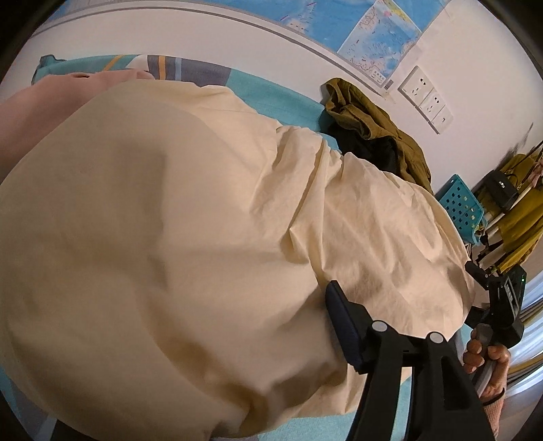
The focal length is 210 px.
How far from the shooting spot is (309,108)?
35.9cm

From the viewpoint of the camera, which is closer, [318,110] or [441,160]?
[318,110]

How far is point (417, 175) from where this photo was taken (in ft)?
1.198

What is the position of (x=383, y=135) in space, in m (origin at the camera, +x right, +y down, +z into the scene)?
(0.208, -0.178, 0.318)

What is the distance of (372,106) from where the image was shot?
1.082 feet

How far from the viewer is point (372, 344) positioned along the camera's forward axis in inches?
2.71

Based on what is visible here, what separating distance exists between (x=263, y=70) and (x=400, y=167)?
0.323 metres

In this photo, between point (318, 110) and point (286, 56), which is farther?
point (318, 110)

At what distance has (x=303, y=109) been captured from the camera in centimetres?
35.6

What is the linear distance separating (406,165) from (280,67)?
318 millimetres

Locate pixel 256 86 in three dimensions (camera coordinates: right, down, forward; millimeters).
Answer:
(-26, -258, 306)

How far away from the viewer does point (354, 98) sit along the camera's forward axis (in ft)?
1.104

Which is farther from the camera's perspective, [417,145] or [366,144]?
[417,145]

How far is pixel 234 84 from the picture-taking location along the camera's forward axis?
0.293m

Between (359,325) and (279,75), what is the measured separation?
40.2 centimetres

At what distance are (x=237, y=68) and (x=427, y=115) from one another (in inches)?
20.16

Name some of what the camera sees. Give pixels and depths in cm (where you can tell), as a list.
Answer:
- pink cloth [51,98]
- large cream garment [190,217]
- olive jacket [373,129]: 31.3 cm

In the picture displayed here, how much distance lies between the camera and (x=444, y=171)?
0.592 metres
